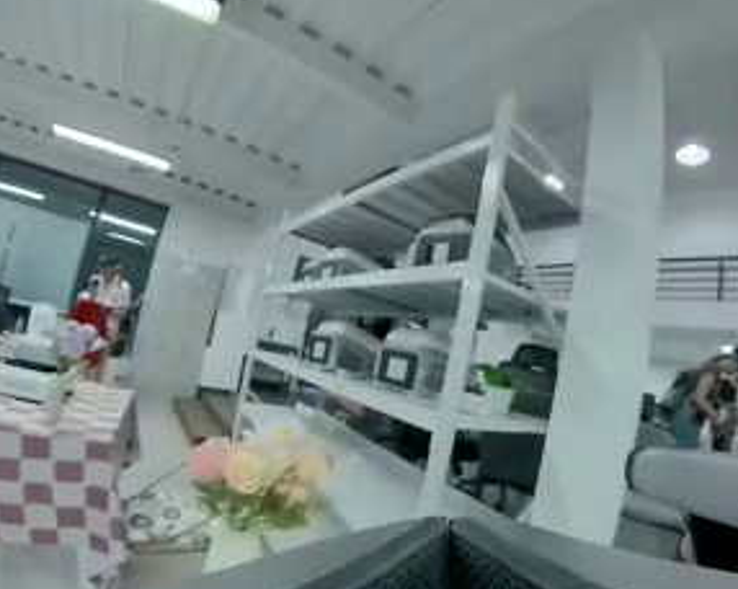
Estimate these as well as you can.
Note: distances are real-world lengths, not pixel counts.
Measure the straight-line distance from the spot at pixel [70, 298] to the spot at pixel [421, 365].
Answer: approximately 15.6 ft
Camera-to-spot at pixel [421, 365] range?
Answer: approximately 4.6 ft
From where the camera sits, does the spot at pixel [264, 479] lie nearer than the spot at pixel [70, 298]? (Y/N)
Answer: Y
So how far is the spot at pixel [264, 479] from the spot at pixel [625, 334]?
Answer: approximately 3.7 ft
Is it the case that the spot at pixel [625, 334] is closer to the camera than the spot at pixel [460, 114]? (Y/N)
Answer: Y
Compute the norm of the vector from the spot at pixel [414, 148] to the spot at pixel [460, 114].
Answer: approximately 2.1 ft
